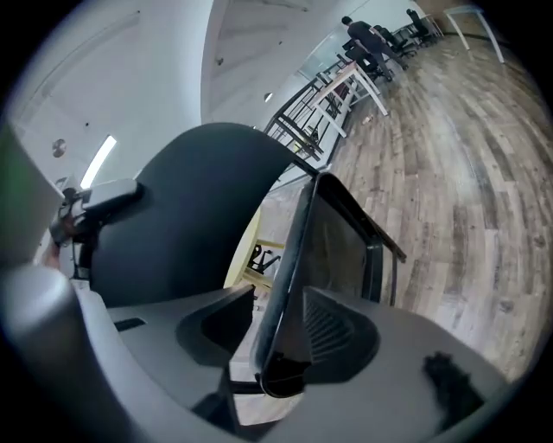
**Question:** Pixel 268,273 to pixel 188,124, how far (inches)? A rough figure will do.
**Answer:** approximately 130 inches

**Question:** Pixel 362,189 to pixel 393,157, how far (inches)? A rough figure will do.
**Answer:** approximately 16 inches

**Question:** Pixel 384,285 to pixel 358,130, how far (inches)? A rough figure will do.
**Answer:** approximately 79 inches

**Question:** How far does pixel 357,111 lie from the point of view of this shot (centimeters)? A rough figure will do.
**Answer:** approximately 179 centimeters

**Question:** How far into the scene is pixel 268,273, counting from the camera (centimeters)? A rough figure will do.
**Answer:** approximately 158 centimeters

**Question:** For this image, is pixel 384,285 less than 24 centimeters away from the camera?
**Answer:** no

